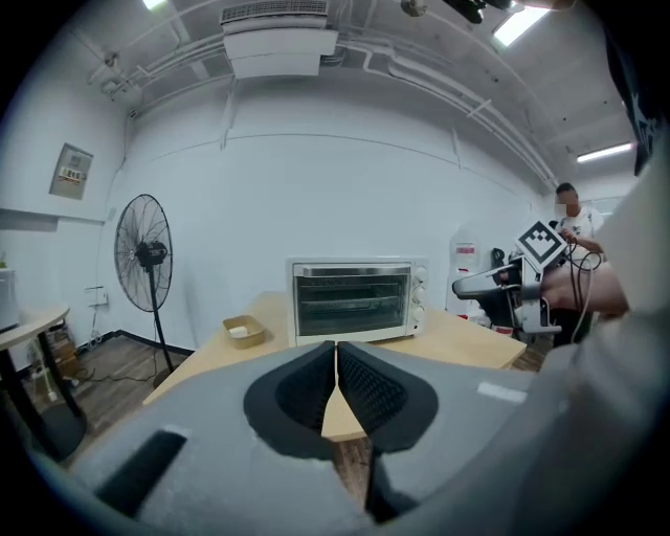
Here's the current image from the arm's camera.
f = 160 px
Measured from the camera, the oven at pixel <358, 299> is 17.7 inches away.
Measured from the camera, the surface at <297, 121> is 46.9 inches away.
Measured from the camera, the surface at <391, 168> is 52.7 inches away.
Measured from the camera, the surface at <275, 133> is 46.0 inches away.
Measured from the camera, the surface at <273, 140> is 45.9 inches away.
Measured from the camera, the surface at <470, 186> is 59.6 inches away.
